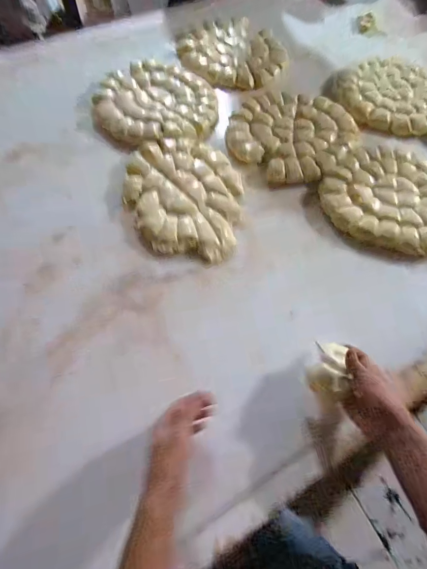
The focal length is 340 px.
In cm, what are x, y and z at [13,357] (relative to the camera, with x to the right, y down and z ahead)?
(-31.0, 11.4, 52.1)

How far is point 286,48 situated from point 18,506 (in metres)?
1.125

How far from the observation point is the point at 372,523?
1173 millimetres

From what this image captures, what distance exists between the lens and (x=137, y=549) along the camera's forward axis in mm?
345

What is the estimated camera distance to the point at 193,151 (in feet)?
2.331

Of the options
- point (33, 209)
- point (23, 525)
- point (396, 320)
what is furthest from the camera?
point (33, 209)

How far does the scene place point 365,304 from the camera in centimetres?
61.2

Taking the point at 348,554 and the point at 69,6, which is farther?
the point at 69,6

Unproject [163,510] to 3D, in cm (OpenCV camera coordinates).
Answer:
(-5.5, 24.8, 36.9)

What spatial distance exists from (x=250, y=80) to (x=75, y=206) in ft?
1.730

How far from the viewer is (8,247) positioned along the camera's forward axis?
2.013 ft

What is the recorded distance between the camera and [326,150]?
0.709 metres

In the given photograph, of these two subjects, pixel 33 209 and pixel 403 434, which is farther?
pixel 33 209

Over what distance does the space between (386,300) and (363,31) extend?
864mm

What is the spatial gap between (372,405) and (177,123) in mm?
656

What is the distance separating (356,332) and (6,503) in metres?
0.588

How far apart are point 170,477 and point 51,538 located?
0.219 meters

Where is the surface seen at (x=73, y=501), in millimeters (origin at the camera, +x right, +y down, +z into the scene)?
(-201, 311, 482)

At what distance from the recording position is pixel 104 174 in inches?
27.35

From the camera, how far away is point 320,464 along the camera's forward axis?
461 mm

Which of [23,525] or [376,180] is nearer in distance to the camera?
[23,525]

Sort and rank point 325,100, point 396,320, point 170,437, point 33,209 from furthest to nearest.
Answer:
1. point 325,100
2. point 33,209
3. point 396,320
4. point 170,437

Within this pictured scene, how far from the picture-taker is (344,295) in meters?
0.623
